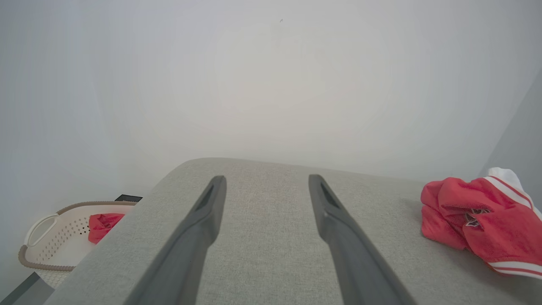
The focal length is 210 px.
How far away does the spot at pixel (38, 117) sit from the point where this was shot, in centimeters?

50.8

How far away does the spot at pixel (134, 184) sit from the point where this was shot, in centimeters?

84.9

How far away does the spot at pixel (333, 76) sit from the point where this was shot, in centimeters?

59.7

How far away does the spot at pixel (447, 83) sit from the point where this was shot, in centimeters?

58.8

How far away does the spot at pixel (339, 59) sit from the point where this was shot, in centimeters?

57.8

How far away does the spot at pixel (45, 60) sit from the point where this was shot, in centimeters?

51.0

